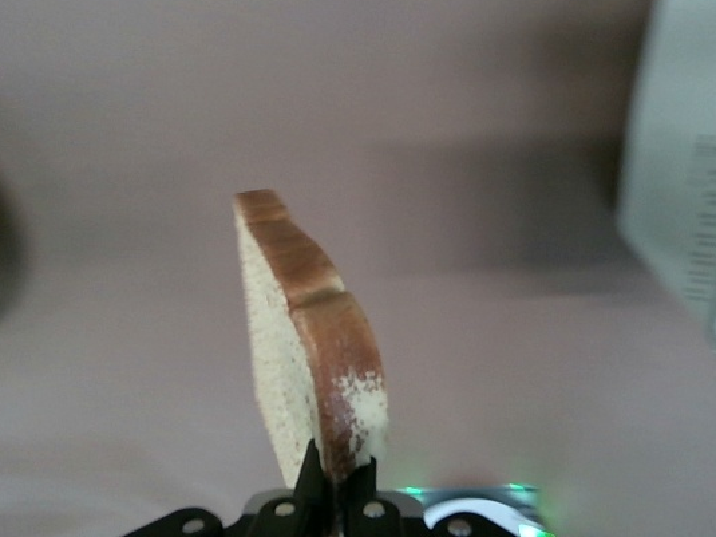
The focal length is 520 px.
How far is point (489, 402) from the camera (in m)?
0.583
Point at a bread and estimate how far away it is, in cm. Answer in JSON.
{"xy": [315, 352], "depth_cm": 13.1}
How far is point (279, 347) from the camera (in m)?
0.159
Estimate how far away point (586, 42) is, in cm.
38.2
